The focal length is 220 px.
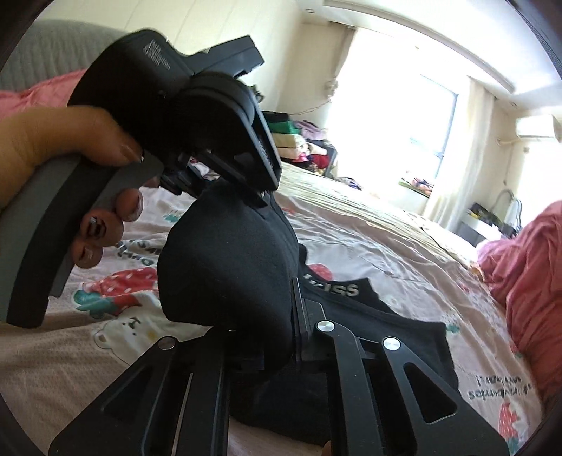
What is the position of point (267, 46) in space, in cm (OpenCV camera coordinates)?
(-13.0, -197.1, 168.2)

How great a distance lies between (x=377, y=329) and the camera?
9.14 inches

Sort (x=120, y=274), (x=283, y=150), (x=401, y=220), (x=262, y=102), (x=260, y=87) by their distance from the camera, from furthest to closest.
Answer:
(x=262, y=102) → (x=260, y=87) → (x=283, y=150) → (x=401, y=220) → (x=120, y=274)

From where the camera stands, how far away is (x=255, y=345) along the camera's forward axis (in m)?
0.07

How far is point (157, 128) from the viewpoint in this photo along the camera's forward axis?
0.07 m

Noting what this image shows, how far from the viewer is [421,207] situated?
92.65 inches

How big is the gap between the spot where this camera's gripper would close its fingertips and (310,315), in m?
0.04

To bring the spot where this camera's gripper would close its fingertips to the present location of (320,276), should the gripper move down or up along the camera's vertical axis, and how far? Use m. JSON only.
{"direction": "down", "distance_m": 0.037}

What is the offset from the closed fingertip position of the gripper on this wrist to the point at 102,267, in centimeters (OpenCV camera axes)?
(-22.7, 1.1, 7.6)

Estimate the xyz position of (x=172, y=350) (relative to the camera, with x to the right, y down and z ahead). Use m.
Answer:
(-0.037, 0.042, 0.060)

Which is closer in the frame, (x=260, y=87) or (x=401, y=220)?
(x=401, y=220)

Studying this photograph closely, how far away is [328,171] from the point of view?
243.3cm

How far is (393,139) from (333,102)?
0.90 metres

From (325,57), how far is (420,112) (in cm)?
150.7

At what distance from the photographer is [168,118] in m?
0.07

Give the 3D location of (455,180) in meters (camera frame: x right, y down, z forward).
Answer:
(2.255, -0.639, 2.024)

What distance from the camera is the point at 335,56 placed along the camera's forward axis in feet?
6.90

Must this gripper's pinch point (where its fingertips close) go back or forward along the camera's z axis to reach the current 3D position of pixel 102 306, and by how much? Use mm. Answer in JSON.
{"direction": "forward", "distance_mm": 20}

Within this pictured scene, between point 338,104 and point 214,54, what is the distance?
279.2 cm

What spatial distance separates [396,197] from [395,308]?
2.54 m

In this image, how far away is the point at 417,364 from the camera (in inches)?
2.00

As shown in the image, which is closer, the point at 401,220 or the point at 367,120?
the point at 401,220

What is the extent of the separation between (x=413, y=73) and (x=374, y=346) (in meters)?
3.33

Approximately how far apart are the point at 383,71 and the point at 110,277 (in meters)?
3.20

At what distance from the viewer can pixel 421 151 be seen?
2.39 meters

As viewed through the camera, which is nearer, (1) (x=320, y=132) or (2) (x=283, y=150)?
(2) (x=283, y=150)

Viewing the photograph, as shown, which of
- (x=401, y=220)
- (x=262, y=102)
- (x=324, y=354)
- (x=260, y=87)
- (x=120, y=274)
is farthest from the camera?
(x=262, y=102)
